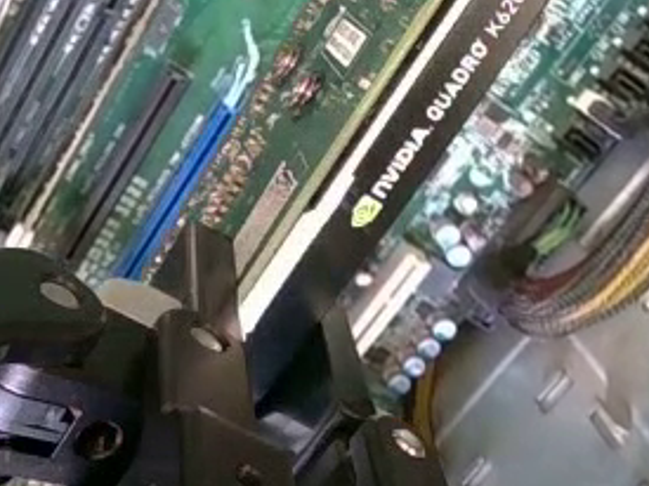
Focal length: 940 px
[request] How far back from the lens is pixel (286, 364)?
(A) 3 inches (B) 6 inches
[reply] B
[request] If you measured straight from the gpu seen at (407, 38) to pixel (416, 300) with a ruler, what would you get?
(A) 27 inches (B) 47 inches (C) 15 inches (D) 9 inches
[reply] D
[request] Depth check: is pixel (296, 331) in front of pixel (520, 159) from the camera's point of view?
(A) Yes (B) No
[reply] A
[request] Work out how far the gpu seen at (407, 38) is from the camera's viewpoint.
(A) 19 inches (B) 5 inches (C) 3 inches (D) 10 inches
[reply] B
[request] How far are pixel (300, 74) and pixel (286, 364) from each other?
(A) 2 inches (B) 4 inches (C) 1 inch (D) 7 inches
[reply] A
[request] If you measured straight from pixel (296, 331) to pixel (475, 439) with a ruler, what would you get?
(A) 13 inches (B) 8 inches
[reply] B
